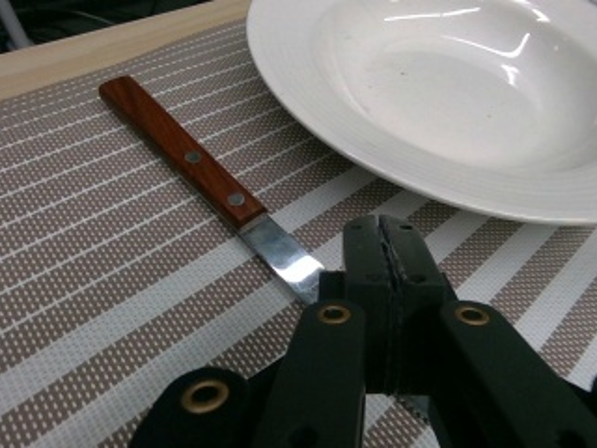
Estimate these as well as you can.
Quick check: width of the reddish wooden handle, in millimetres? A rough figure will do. 13 millimeters
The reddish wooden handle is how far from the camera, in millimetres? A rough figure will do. 177 millimeters
